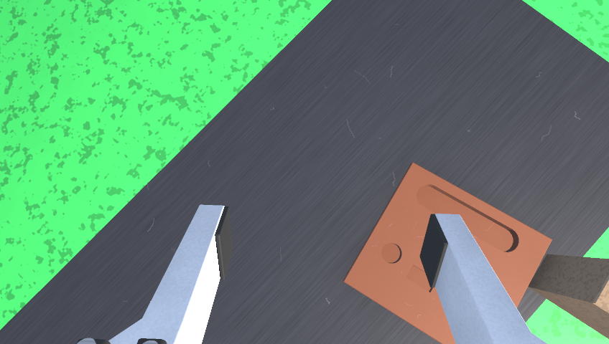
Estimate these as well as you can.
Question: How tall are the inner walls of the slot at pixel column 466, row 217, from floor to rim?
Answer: 0.9 centimetres

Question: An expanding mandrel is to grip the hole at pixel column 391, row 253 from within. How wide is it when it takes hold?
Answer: 1.6 centimetres

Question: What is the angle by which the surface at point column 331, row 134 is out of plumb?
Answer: 90°

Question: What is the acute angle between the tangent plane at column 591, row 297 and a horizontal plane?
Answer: 89°

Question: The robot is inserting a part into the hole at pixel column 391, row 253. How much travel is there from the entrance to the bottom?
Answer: 0.8 centimetres

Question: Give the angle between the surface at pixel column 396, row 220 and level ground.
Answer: 0°

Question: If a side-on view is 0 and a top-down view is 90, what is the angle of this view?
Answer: 79°

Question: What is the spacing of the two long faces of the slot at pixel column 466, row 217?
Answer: 1.9 centimetres

